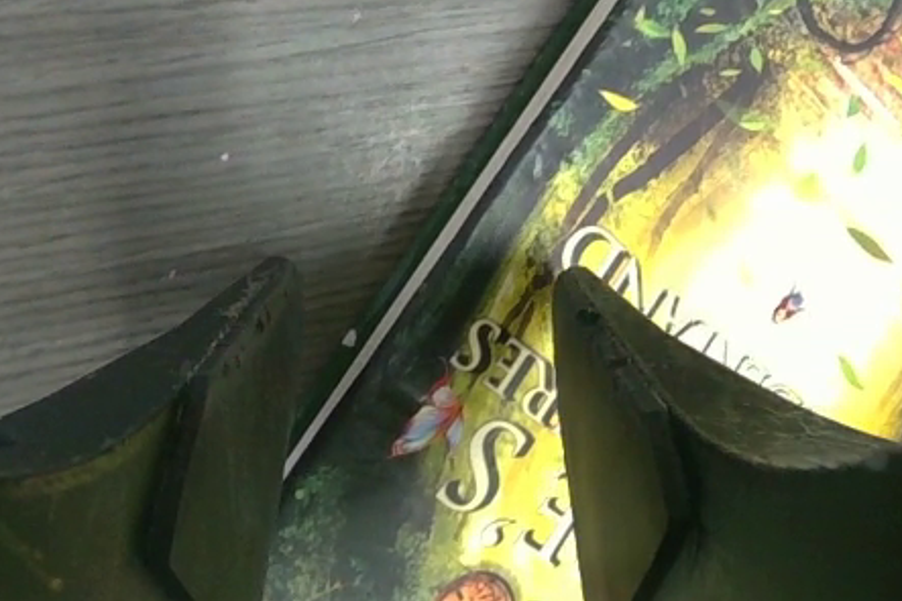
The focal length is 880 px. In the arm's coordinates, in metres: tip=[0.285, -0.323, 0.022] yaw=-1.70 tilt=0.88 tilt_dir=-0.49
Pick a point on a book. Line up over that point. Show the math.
Book: at (821, 141)
Going straight down, the gripper lands at: (421, 287)
Gap right in the picture ≈ 0.084 m
Gap up in the picture ≈ 0.024 m
Picture right, in the arm's axes = (cos(yaw), sin(yaw)) = (cos(-1.70), sin(-1.70)) = (-0.129, -0.992)
Picture up, in the arm's axes = (-sin(yaw), cos(yaw)) = (0.992, -0.129)
Move = gap right * picture right + gap up * picture up = 0.084 * (-0.129, -0.992) + 0.024 * (0.992, -0.129) = (0.013, -0.086) m
New position = tip + move = (0.285, -0.323) + (0.013, -0.086) = (0.298, -0.409) m
Distance to move = sqrt(0.013^2 + (-0.086)^2) = 0.087 m
Lined up to begin with (within 0.02 m)? 0.087 >= 0.02, so no
